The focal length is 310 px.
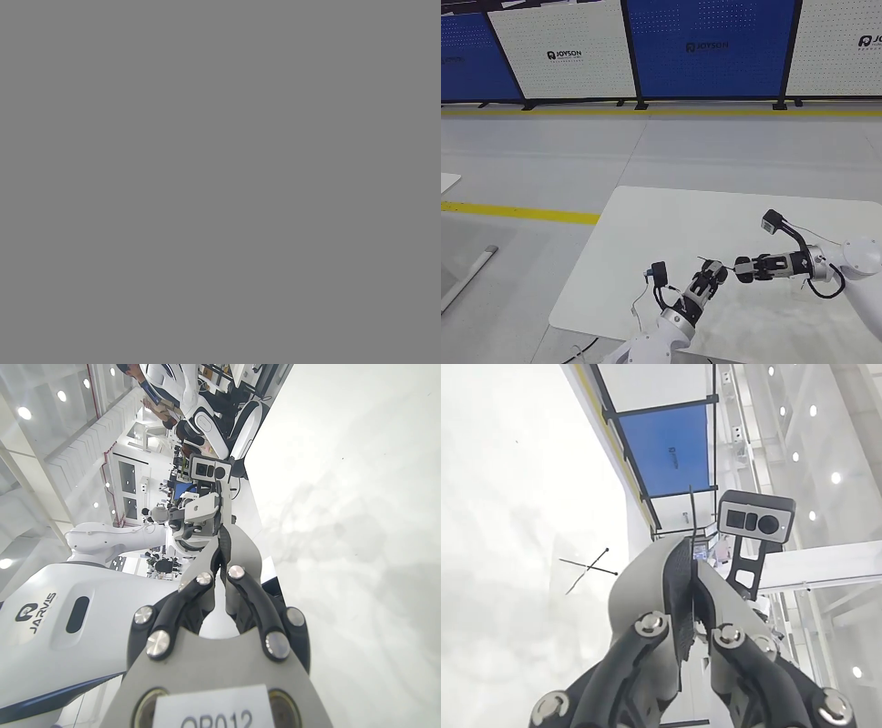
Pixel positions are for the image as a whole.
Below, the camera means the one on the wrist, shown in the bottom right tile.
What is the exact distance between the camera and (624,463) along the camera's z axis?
10.712ft

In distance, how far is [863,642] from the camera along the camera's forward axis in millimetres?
3825

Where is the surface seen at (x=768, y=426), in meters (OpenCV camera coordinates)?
(2.020, -2.233, 5.244)

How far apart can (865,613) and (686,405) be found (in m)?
3.778

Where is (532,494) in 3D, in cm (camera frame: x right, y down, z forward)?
(-15.1, -5.9, 35.9)

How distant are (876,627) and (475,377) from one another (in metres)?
4.787

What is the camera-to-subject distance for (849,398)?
395.9 centimetres

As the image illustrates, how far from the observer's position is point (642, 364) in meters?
2.393

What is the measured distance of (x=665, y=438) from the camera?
9.819ft

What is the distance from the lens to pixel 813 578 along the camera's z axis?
11.436ft

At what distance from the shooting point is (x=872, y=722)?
353.4cm

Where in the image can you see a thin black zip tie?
(692, 509)

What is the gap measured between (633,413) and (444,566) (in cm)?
284.1

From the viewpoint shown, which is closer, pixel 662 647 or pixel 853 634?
pixel 662 647

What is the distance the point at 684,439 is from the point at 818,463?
8.802 feet

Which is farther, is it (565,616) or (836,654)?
(836,654)

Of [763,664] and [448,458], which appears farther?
[448,458]

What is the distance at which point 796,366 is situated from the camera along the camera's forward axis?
15.489ft
